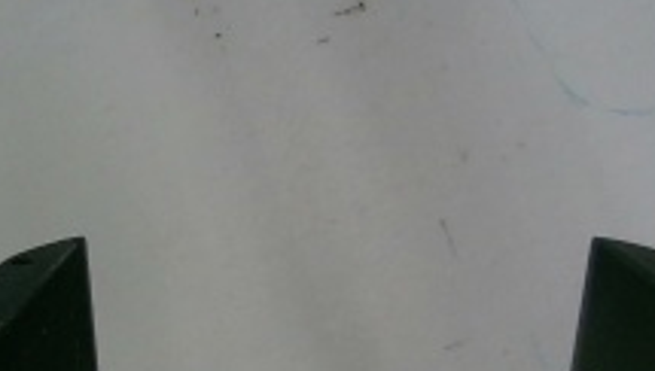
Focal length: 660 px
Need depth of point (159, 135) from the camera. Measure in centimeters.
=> around 24.9 cm
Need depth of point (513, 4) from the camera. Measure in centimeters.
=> around 26.8 cm
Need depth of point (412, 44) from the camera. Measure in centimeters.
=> around 26.2 cm
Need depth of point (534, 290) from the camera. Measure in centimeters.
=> around 24.3 cm
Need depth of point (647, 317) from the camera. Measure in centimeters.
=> around 8.9 cm
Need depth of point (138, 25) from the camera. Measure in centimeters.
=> around 25.9 cm
